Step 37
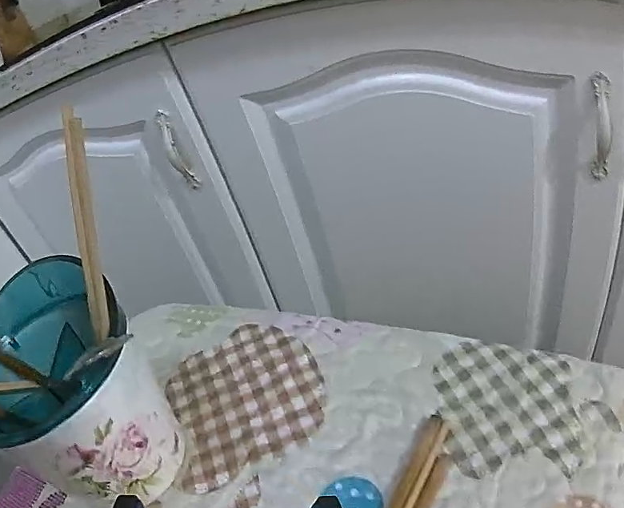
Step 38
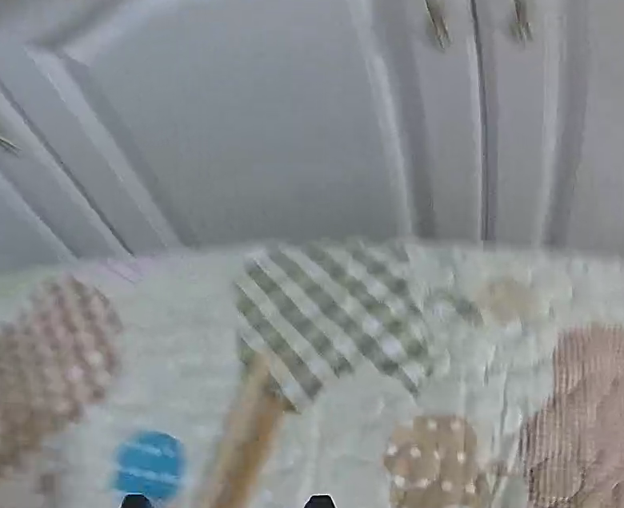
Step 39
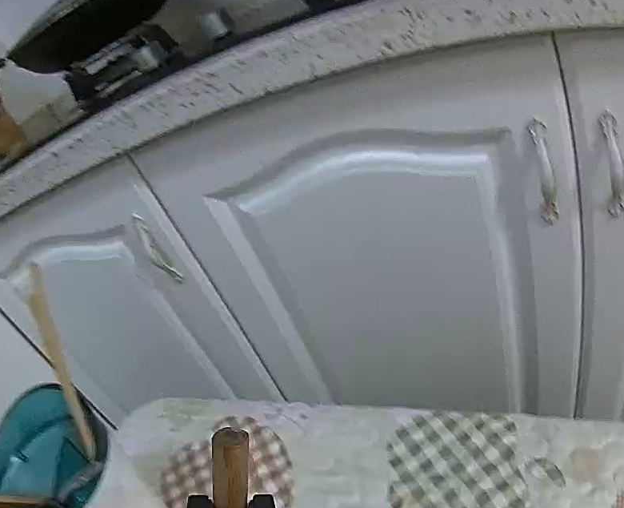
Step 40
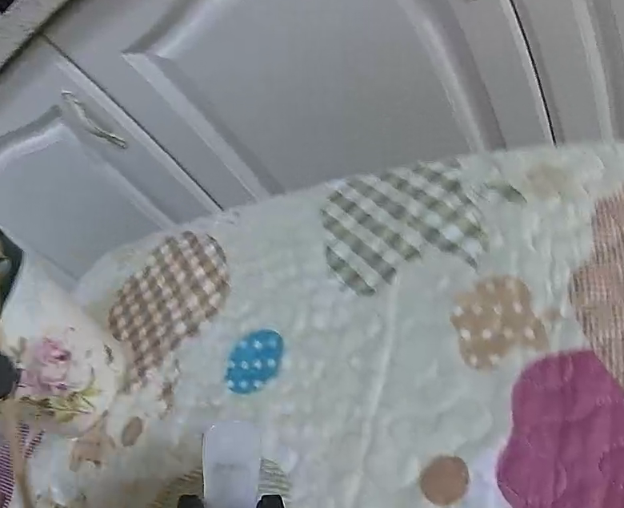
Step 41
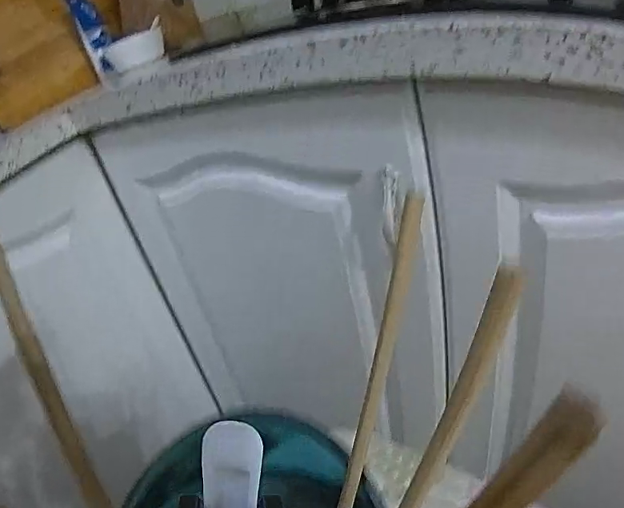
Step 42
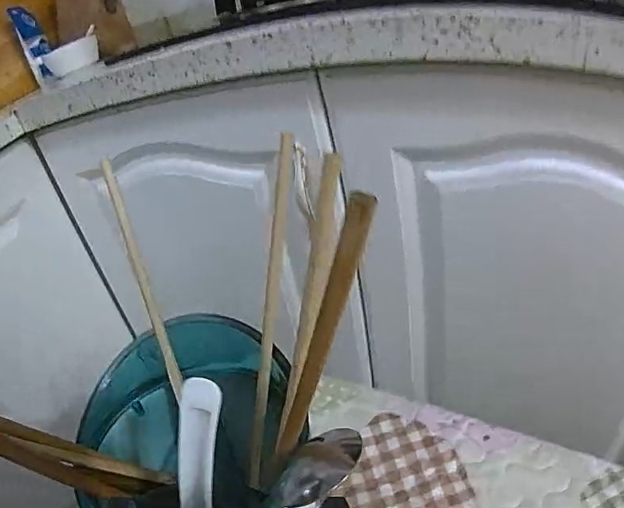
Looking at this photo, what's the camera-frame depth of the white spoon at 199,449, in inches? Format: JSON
{"answer_in": 6.5}

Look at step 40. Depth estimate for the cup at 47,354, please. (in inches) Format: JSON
{"answer_in": 10.9}

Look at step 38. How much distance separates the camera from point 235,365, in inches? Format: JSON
{"answer_in": 9.6}

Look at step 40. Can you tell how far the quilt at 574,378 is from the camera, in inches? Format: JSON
{"answer_in": 7.2}

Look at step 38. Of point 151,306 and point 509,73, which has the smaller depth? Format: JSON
{"answer": "point 151,306"}

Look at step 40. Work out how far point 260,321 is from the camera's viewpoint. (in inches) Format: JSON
{"answer_in": 11.6}

